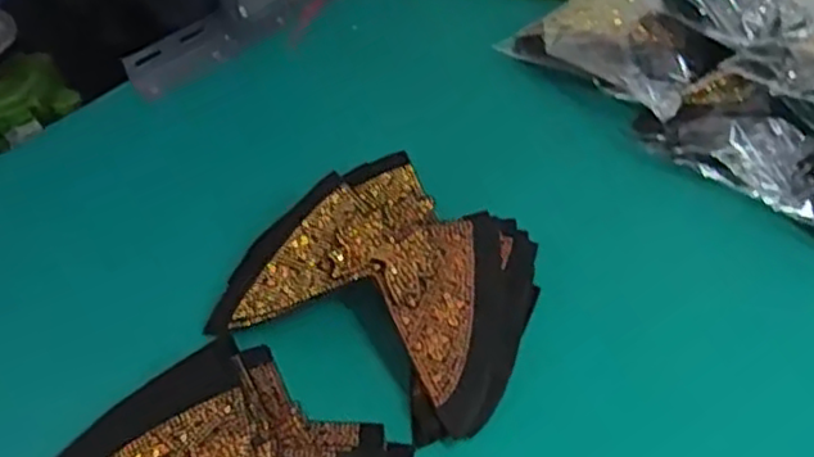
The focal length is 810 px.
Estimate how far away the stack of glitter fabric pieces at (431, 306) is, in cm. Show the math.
Edges: (254, 241), (512, 376)
True span: about 22.5 cm
Span in pixels = sqrt((512 - 254)^2 + (376 - 241)^2) = 291 px
Depth = focal length * true span / span in pixels = 810 * 22.5 / 291 = 62.6 cm
